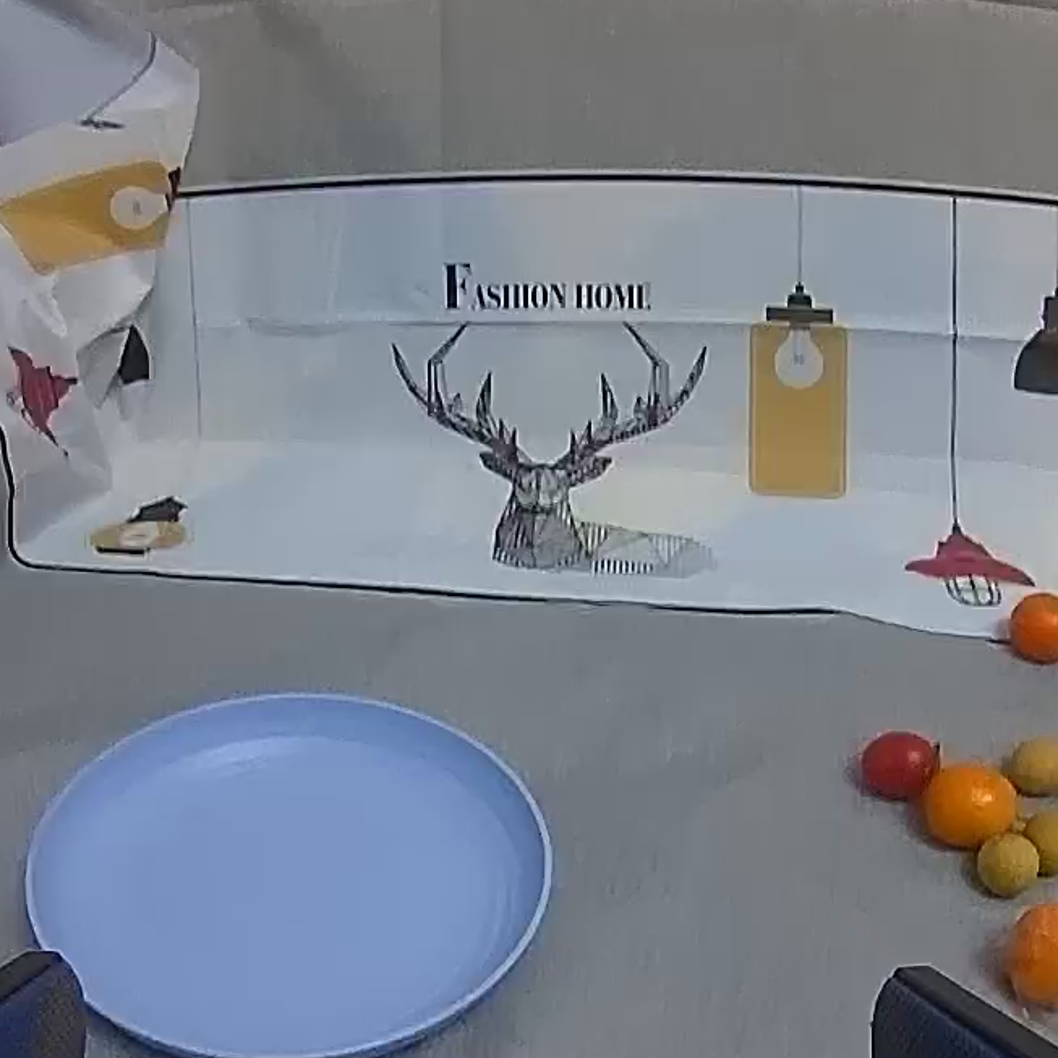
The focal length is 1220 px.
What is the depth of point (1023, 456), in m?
0.687
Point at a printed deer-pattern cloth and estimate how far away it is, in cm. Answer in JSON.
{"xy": [820, 410], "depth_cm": 70.5}
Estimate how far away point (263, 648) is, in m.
0.597
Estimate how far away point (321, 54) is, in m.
0.673
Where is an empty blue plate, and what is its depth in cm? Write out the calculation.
Position in the image: (289, 875)
Opposite edges: (25, 883), (551, 883)
Size in pixels = 551 − 25 = 526 px
Physical size ≈ 19.7 cm
Depth = focal length × physical size / size in pixels = 1220 × 19.7 / 526 = 45.7 cm
